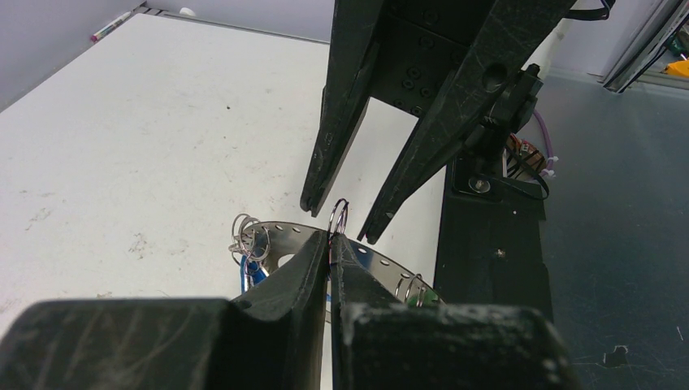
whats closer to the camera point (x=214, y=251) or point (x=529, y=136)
Point (x=214, y=251)

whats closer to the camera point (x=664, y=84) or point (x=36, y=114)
Point (x=36, y=114)

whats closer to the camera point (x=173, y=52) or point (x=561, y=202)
Point (x=561, y=202)

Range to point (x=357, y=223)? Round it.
0.45 m

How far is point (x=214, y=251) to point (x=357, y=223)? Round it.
0.18 m

